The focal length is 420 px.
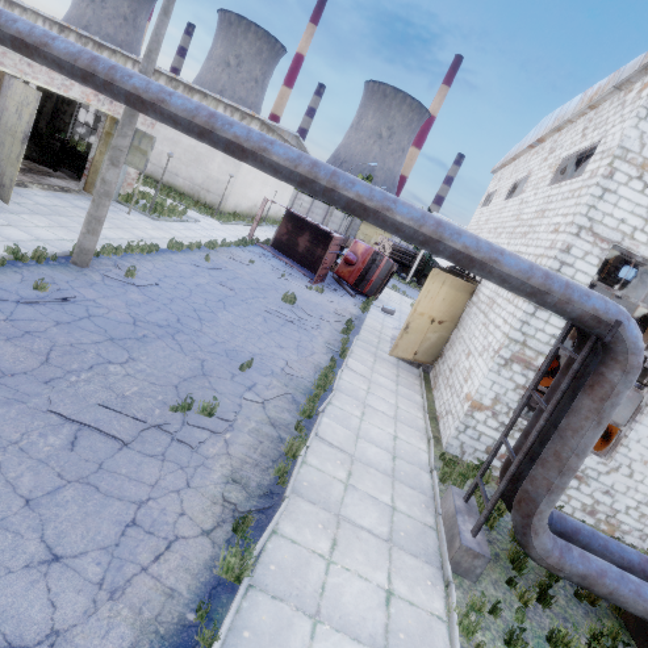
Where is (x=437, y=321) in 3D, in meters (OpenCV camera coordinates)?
(4.63, -0.14, 16.87)

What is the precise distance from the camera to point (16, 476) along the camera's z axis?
5846 mm

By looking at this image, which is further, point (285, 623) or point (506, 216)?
point (506, 216)

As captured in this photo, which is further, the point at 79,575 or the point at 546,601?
the point at 546,601

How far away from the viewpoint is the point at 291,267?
26055mm

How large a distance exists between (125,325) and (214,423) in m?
3.98

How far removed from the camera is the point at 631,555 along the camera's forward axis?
26.8ft

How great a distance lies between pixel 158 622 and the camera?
4957 millimetres

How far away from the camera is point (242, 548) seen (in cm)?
585

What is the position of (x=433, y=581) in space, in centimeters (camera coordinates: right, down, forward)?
(184, 426, 719)

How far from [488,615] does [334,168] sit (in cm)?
768

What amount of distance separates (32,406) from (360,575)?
576 cm

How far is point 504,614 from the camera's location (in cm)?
717

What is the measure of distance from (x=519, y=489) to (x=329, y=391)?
591 cm

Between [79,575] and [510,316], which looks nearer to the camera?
[79,575]

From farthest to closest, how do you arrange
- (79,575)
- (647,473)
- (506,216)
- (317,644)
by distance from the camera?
1. (506,216)
2. (647,473)
3. (317,644)
4. (79,575)

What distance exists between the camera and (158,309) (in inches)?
486

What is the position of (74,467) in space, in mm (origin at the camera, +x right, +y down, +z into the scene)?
(-3501, 1995, 6334)

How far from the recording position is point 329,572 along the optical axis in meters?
6.49

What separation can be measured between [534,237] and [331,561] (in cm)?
1075

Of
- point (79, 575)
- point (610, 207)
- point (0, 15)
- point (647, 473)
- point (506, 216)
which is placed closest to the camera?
point (79, 575)

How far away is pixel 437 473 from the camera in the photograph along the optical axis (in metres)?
10.5

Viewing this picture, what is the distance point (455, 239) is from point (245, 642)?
233 inches
